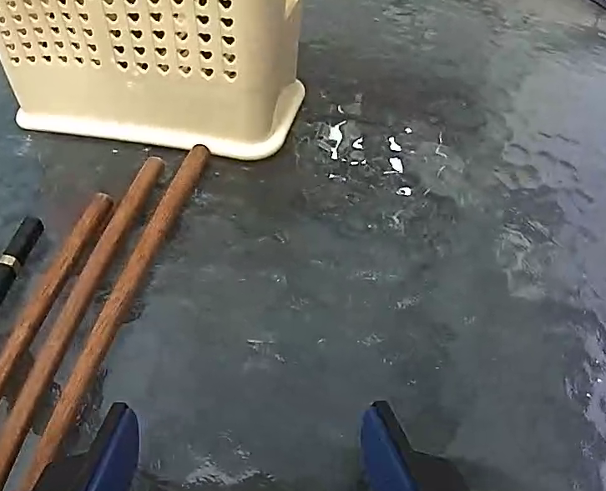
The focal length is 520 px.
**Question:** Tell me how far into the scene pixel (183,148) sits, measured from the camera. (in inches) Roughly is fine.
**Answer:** 8 in

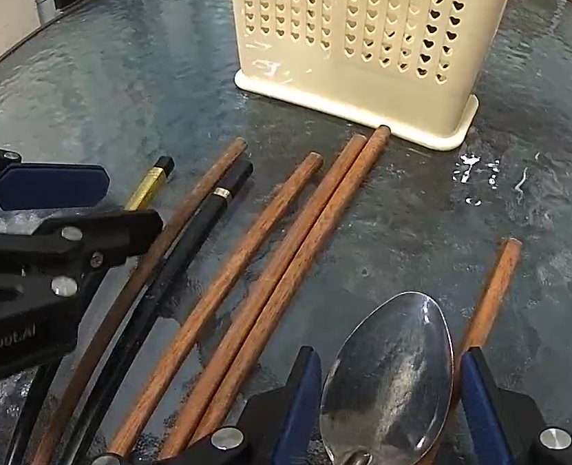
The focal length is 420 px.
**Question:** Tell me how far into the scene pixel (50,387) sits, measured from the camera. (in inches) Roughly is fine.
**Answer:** 5 in

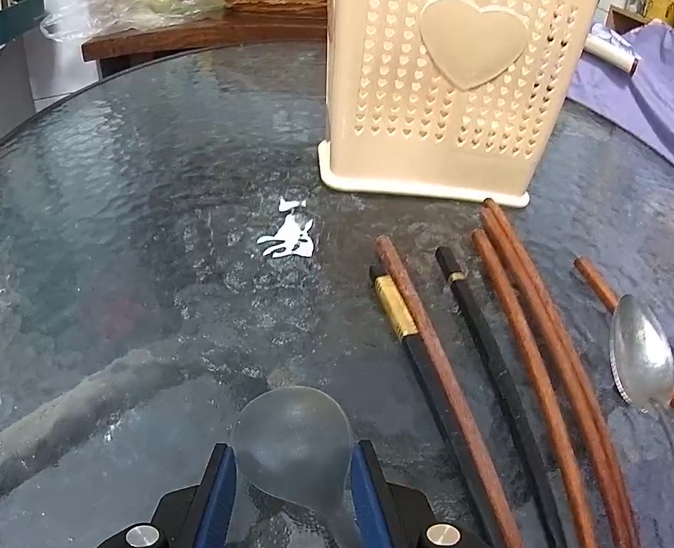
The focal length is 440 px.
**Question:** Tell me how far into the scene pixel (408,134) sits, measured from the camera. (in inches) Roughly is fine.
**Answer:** 9 in

